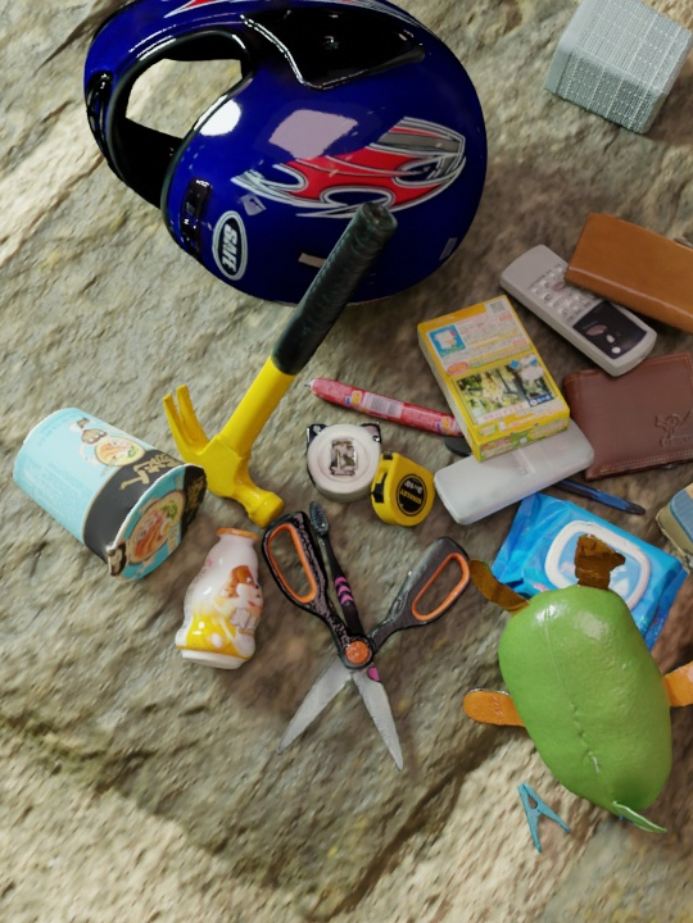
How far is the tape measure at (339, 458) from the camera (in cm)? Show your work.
Opposite edges: (343, 423), (343, 503)
Actual size across the line of sight ≈ 6.8 cm
Size in pixels = 503 - 423 = 80 px
Focal length ≈ 1180 px
Depth = focal length * actual size / size in pixels = 1180 * 6.8 / 80 = 100.3 cm
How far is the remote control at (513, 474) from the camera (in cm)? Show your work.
Opposite edges: (443, 502), (584, 434)
Actual size across the line of sight ≈ 13.4 cm
Size in pixels = sqrt((584 - 443)^2 + (502 - 434)^2) = 157 px
Depth = focal length * actual size / size in pixels = 1180 * 13.4 / 157 = 100.7 cm
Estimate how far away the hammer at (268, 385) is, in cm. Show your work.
Opposite edges: (378, 202), (249, 518)
Actual size across the line of sight ≈ 26.5 cm
Size in pixels = sqrt((378 - 249)^2 + (518 - 202)^2) = 341 px
Depth = focal length * actual size / size in pixels = 1180 * 26.5 / 341 = 91.7 cm
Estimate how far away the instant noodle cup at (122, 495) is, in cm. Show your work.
Opposite edges: (17, 453), (185, 534)
Actual size across the line of sight ≈ 14.9 cm
Size in pixels = sqrt((185 - 17)^2 + (534 - 453)^2) = 187 px
Depth = focal length * actual size / size in pixels = 1180 * 14.9 / 187 = 94.0 cm
